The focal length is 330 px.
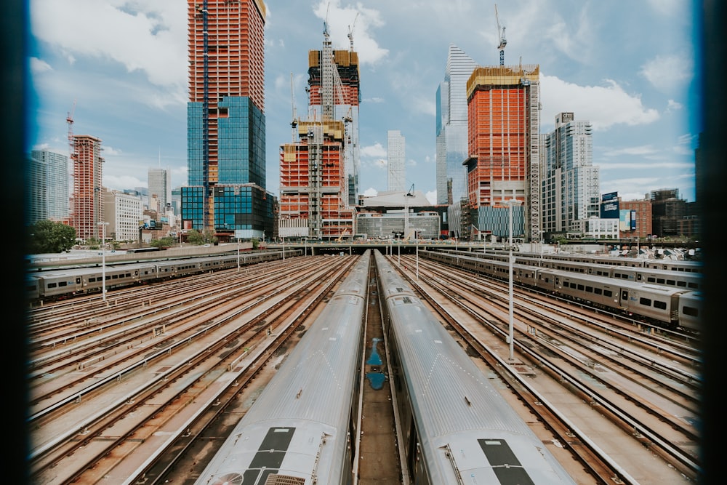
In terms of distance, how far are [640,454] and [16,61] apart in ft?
43.7

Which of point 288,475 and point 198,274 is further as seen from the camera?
point 198,274

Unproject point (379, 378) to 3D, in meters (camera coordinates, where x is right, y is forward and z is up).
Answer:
(0.68, 14.09, -5.88)

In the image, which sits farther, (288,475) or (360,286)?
(360,286)

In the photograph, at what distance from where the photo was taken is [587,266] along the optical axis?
3062 centimetres

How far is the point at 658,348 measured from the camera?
15.5 meters

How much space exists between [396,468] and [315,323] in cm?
556

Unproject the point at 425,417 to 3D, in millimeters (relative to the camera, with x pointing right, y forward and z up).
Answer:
(1173, 6156, -3308)

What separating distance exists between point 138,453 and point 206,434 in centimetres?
164

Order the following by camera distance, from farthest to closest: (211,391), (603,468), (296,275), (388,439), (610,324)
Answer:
(296,275), (610,324), (211,391), (388,439), (603,468)

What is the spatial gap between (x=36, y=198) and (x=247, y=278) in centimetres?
4260

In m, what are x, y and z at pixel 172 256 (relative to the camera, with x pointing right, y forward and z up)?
(-37.20, 63.56, -2.69)

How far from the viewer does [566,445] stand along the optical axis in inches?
350

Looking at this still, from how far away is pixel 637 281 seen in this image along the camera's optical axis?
2431 centimetres

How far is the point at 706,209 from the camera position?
80.7 inches

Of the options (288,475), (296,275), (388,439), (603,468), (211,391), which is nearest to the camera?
(288,475)

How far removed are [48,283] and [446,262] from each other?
6269cm

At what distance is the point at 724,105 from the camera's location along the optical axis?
1978mm

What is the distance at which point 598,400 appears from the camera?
10930 mm

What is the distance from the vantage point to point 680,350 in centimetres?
1516

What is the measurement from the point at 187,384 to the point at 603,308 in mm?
27951

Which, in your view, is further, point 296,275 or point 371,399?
point 296,275

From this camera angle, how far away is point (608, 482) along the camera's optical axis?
297 inches
